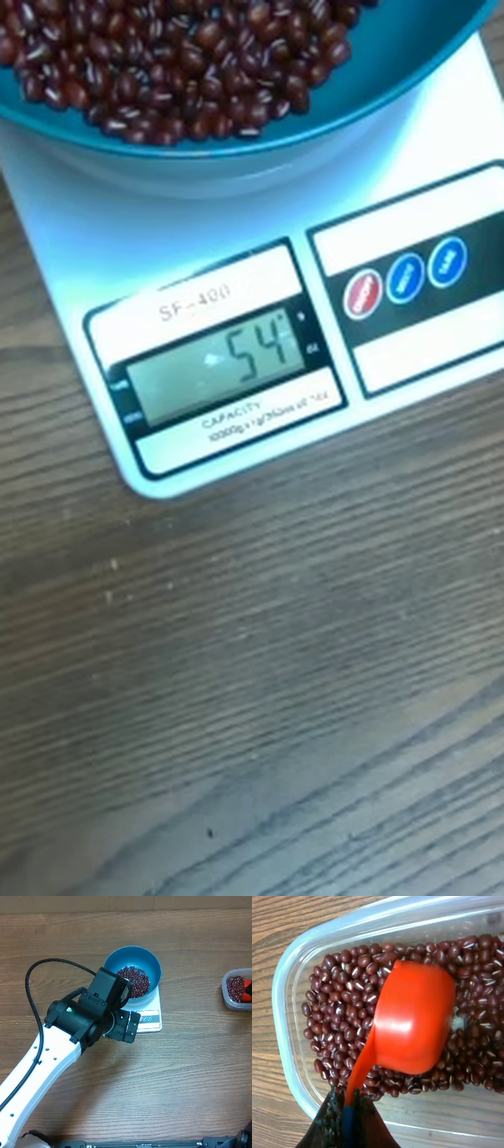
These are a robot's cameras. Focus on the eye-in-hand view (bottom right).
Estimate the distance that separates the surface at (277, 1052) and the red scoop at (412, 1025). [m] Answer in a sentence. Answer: Measured point to point, the surface at (277, 1052) and the red scoop at (412, 1025) are 0.172 meters apart.
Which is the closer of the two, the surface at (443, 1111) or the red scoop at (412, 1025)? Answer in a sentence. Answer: Of the surface at (443, 1111) and the red scoop at (412, 1025), the camera is closer to the red scoop at (412, 1025).
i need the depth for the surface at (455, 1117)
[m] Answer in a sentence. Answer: From the viewpoint of this photo, the surface at (455, 1117) is 0.182 meters away.
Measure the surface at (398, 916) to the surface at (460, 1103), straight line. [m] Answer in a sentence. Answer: The surface at (460, 1103) lies at a distance from the surface at (398, 916) of about 0.144 meters.
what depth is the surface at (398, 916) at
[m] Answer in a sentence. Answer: From the look of it, the surface at (398, 916) is 0.160 meters from the camera.
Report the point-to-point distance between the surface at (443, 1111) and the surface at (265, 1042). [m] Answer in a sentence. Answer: The distance separating the surface at (443, 1111) and the surface at (265, 1042) is roughly 0.183 meters.
